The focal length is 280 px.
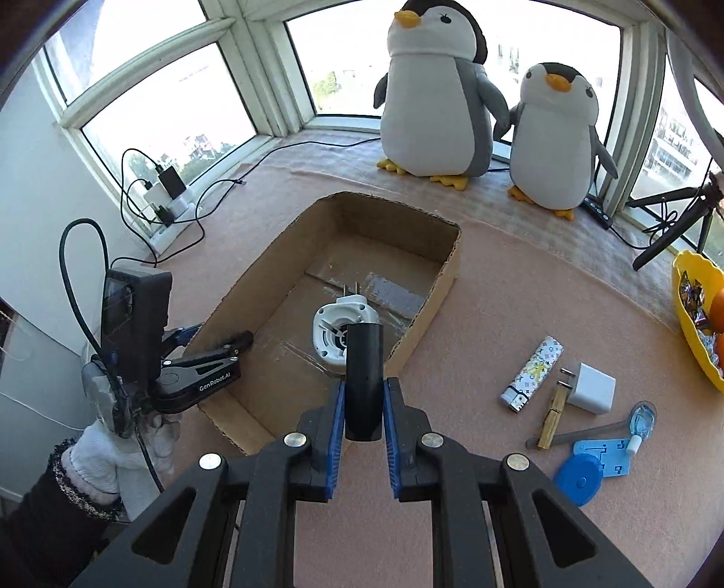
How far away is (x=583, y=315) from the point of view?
0.234 metres

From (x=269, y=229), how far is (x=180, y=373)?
0.269 metres

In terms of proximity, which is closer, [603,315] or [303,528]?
[303,528]

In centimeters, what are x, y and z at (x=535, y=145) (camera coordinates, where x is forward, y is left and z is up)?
(25.4, -21.6, 21.2)

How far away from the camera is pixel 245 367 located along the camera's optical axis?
0.277 metres

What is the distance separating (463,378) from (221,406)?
22.2 cm

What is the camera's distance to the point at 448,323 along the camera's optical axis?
0.263 m

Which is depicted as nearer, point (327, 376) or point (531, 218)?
point (327, 376)

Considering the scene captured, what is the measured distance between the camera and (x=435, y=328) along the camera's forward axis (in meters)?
0.263

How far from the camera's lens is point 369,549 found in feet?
0.565

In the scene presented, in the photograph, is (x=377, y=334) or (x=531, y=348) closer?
(x=377, y=334)

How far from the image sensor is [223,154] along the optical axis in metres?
0.541

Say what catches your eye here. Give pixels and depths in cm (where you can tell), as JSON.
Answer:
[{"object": "black cylinder", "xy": [363, 380], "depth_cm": 11.4}, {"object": "white plug", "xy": [340, 330]}]

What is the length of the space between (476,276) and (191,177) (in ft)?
2.066

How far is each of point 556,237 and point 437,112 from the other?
0.741 ft

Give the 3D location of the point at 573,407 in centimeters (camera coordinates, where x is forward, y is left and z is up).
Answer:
(19.4, -19.4, -8.6)

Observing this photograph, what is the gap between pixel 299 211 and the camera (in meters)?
0.398

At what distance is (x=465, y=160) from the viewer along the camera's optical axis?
33.2cm
